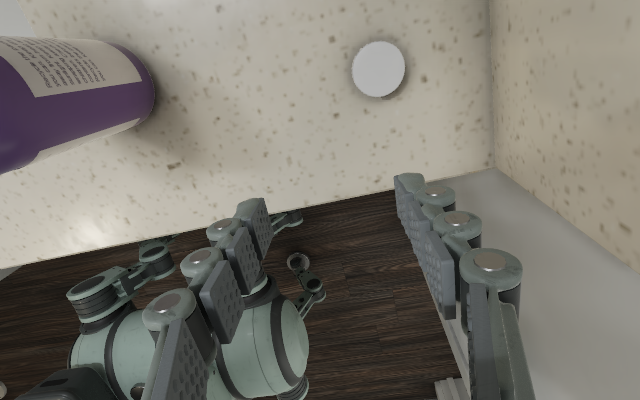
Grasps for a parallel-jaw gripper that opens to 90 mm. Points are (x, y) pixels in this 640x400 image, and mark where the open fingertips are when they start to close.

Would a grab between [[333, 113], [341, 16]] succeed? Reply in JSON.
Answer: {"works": false, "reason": "misses"}

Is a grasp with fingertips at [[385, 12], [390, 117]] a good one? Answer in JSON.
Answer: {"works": true}

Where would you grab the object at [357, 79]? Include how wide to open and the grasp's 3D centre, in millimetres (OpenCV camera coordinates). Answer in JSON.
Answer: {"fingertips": [[359, 106], [397, 28]], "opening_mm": 60, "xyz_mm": [43, -99, 247]}

